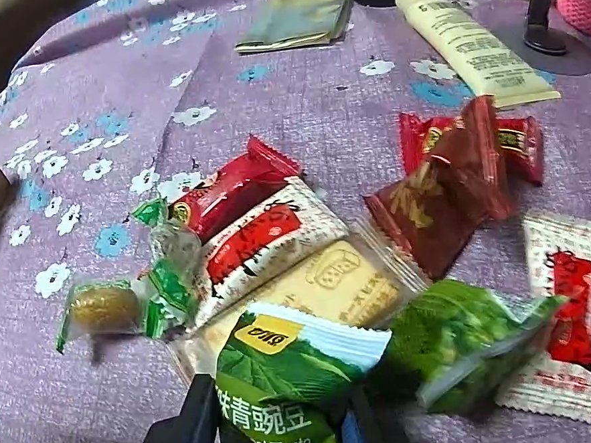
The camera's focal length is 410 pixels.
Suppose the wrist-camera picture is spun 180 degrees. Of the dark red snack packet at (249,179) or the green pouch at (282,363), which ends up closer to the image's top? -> the green pouch
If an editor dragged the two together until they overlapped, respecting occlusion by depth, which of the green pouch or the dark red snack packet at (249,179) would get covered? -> the dark red snack packet
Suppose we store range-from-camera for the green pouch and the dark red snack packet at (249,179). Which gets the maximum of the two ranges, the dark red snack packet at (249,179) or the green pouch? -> the dark red snack packet
